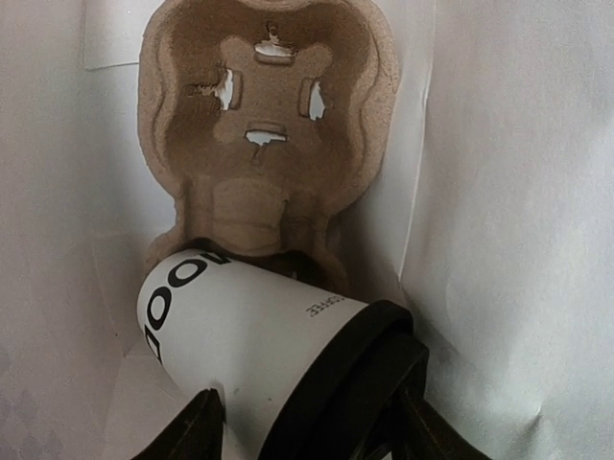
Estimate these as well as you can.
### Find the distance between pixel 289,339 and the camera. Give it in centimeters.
8.3 centimeters

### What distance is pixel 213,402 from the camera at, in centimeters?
7.6 centimeters

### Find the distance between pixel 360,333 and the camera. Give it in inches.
3.1 inches

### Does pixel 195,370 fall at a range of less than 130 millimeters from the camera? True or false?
true

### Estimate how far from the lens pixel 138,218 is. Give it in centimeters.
16.5 centimeters

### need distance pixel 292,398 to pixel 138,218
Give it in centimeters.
13.6 centimeters

